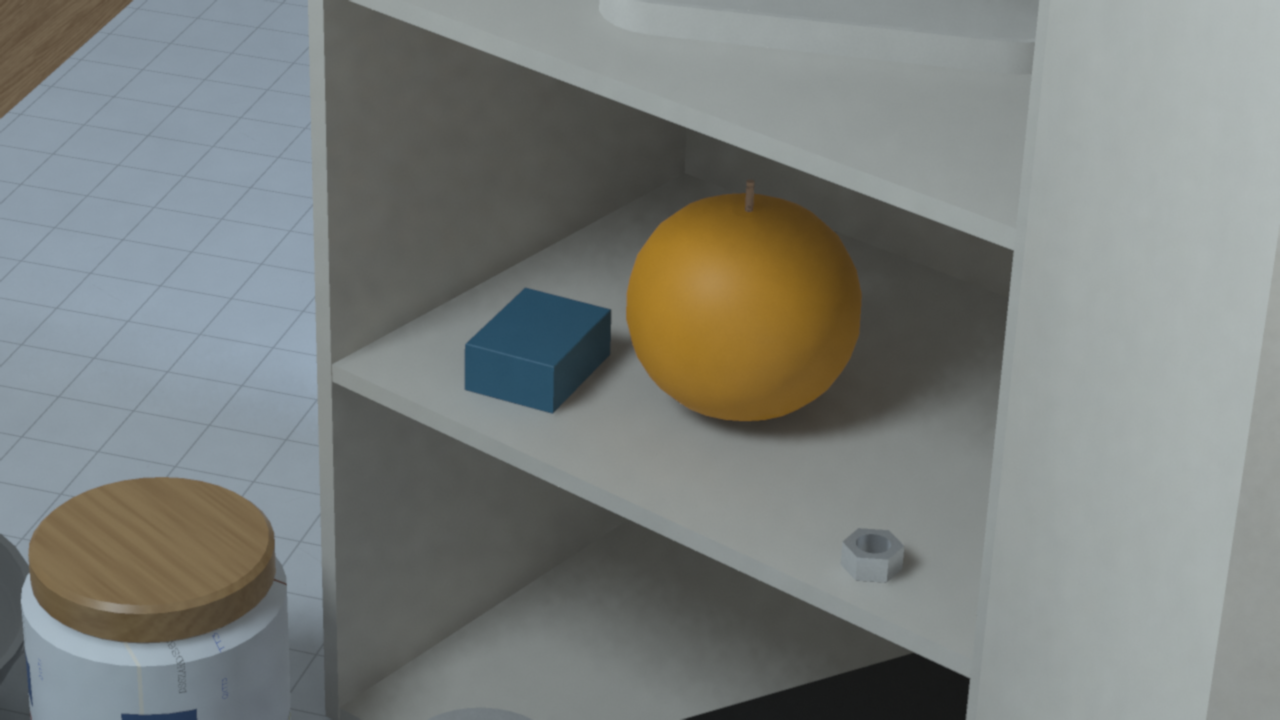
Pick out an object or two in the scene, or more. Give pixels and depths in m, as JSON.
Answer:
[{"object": "block", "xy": [538, 350], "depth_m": 1.017}]

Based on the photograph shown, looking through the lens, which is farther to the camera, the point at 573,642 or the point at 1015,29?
the point at 573,642

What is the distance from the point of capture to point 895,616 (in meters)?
0.924

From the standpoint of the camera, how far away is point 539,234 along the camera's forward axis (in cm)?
110.9

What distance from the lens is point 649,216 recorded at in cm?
113.9

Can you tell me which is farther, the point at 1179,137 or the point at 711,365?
the point at 711,365

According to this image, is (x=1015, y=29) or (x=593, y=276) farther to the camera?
(x=593, y=276)

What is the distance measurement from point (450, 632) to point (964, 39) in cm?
34.3

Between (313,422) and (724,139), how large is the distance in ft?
1.434

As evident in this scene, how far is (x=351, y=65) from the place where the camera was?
0.996 meters

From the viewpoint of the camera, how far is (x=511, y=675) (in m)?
1.131

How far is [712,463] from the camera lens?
0.994 m

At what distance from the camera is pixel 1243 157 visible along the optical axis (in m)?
0.570

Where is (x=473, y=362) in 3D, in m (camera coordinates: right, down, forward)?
(-0.054, 0.001, 1.021)

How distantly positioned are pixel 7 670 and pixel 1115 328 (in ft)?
1.637

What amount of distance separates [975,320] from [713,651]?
163mm

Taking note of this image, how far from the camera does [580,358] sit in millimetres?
1027

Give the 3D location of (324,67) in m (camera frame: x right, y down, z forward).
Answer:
(-0.099, -0.091, 0.986)
